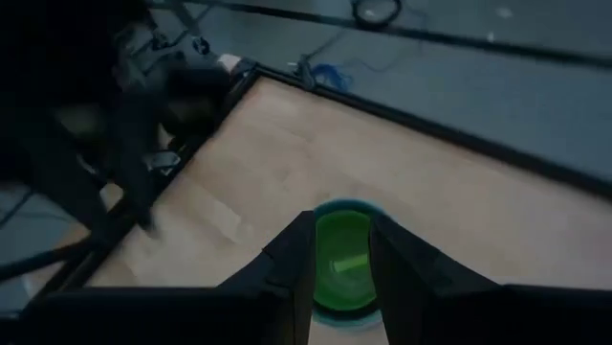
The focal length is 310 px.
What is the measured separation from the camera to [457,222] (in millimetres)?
455

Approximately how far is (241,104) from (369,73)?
1.14m

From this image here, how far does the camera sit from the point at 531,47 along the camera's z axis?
1.43 metres

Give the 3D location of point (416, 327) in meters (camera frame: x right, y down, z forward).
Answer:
(0.023, 0.032, 0.064)

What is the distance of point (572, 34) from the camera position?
138.4cm

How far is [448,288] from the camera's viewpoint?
2.20 inches

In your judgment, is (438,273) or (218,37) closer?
(438,273)

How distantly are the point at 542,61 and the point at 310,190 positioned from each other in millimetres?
1432

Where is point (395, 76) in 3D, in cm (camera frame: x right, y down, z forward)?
(46.4, -51.9, 161.9)

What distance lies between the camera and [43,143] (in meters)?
0.15

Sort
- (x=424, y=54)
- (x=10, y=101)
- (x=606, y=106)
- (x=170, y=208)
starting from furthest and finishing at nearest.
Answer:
1. (x=424, y=54)
2. (x=606, y=106)
3. (x=170, y=208)
4. (x=10, y=101)

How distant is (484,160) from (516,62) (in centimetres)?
126.0

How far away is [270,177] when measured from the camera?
24.10 inches

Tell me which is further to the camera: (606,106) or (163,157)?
(606,106)

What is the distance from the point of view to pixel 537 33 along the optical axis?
57.00 inches

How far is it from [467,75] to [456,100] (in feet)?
0.51

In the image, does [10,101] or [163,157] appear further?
[163,157]

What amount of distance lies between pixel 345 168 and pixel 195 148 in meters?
0.37

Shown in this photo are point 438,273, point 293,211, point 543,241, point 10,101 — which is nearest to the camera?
point 438,273

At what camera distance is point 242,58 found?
0.80 metres

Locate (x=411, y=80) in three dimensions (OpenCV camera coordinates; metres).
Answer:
(0.532, -0.478, 1.567)

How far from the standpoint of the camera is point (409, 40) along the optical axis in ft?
5.58

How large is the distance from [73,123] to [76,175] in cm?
3.0
